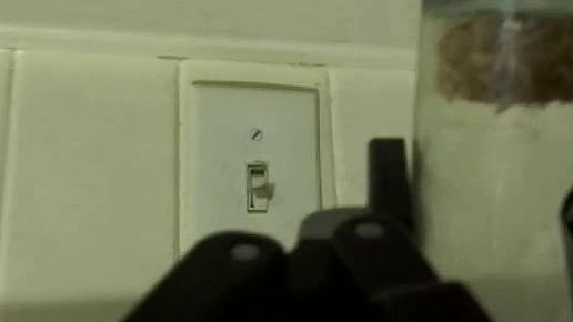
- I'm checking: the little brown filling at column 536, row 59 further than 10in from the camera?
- no
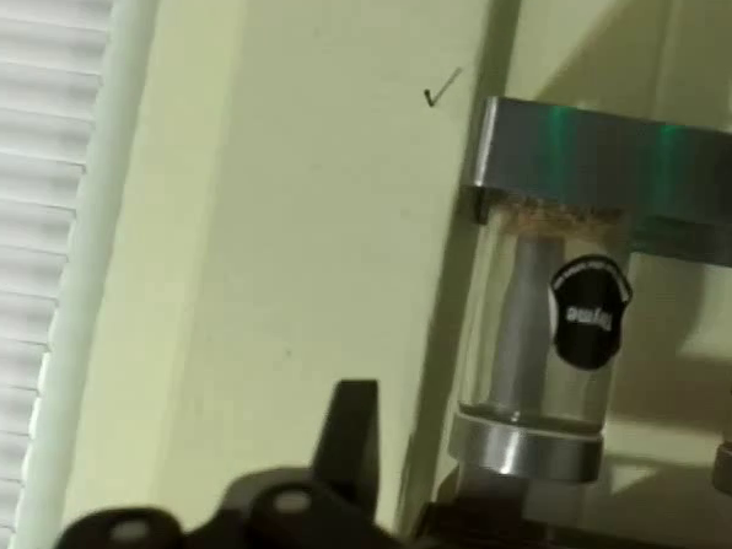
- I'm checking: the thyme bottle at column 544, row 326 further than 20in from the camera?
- no
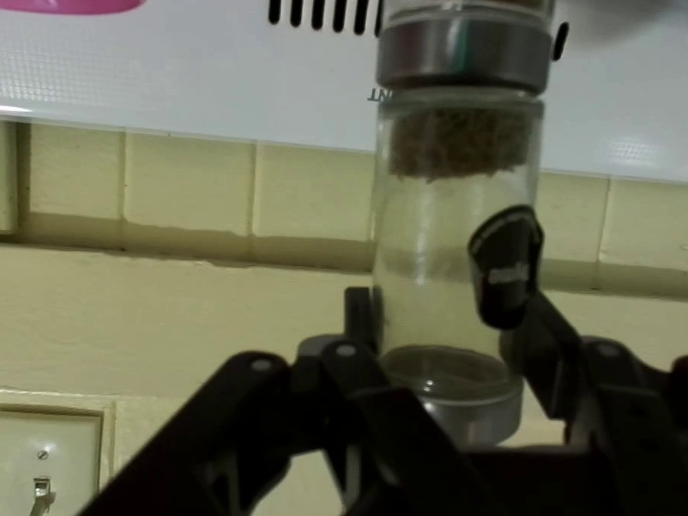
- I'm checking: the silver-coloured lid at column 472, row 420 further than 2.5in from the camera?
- yes
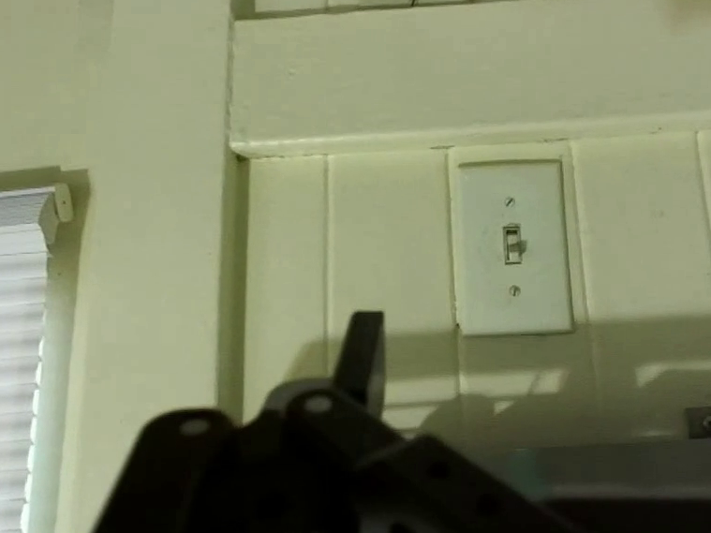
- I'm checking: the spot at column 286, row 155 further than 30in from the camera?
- no
